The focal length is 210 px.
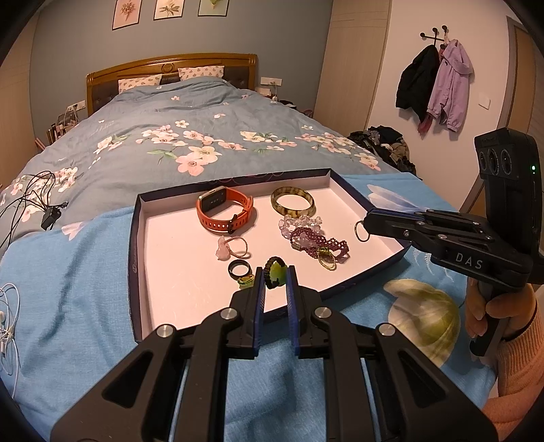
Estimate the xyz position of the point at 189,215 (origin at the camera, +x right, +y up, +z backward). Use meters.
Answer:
(-0.106, 0.005, -0.250)

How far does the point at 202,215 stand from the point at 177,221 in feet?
0.132

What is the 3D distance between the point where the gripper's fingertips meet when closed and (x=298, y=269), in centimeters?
8.7

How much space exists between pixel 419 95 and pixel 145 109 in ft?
5.860

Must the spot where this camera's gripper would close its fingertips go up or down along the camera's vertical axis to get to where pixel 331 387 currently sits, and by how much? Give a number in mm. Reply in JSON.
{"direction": "down", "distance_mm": 16}

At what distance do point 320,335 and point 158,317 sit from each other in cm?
14.7

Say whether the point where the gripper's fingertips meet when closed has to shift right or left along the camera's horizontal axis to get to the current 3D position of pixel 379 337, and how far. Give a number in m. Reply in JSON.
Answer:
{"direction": "right", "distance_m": 0.040}

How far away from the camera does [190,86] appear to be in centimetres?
139.9

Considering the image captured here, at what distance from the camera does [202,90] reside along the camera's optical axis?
1410 millimetres

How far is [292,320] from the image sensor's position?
0.080 m

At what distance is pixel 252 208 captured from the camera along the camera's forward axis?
258mm

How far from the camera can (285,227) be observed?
248 mm

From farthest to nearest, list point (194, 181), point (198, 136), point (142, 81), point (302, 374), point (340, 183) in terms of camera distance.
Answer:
point (142, 81) > point (198, 136) > point (194, 181) > point (340, 183) > point (302, 374)

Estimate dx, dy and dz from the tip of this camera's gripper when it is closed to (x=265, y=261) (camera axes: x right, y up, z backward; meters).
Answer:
(-0.009, -0.009, -0.084)

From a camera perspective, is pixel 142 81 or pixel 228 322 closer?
pixel 228 322

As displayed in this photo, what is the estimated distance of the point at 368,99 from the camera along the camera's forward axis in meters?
1.636

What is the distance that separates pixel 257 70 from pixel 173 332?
2.444 metres

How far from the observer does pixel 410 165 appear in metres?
1.362

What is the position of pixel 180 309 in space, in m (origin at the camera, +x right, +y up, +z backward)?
(-0.083, -0.079, -0.159)

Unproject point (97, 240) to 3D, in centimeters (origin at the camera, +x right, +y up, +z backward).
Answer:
(-21.7, -2.6, -18.9)

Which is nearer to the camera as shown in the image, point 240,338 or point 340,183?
point 240,338

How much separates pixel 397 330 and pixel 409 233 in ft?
0.319

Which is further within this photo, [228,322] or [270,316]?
[270,316]

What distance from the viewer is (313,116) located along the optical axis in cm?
247.9

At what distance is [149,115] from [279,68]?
1801 millimetres

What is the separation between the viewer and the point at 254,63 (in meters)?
1.736

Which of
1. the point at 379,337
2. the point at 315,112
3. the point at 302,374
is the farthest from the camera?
the point at 315,112
